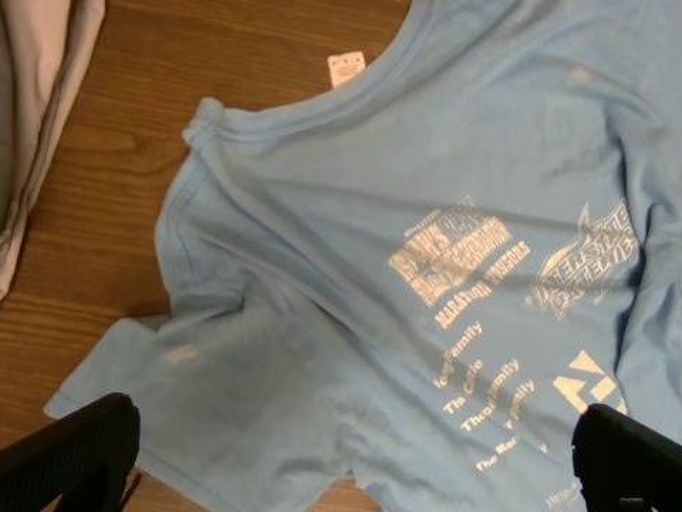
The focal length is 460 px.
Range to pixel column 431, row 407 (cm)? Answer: 34.5
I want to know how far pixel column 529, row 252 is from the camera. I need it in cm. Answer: 34.7
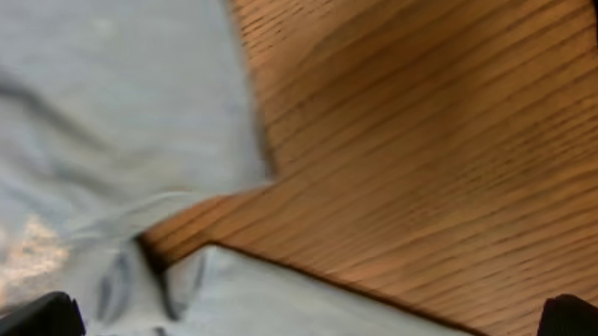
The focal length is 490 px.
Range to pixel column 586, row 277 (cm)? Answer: 26.7
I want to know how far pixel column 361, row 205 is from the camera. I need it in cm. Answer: 26.8
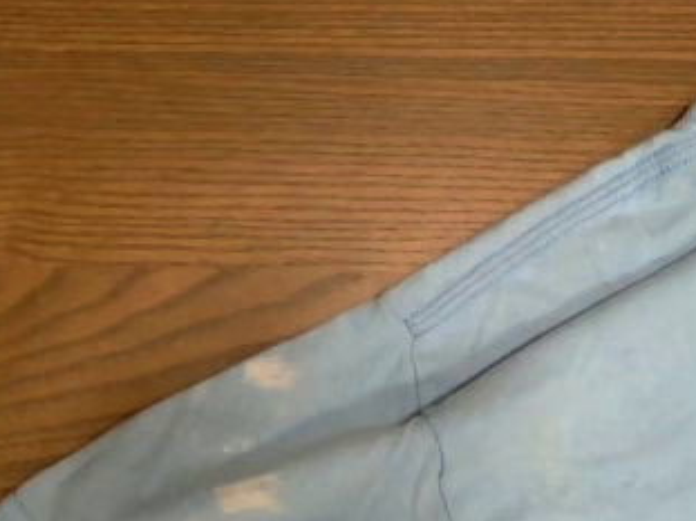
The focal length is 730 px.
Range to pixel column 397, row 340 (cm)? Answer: 28.4
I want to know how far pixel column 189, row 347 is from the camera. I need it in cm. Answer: 28.1
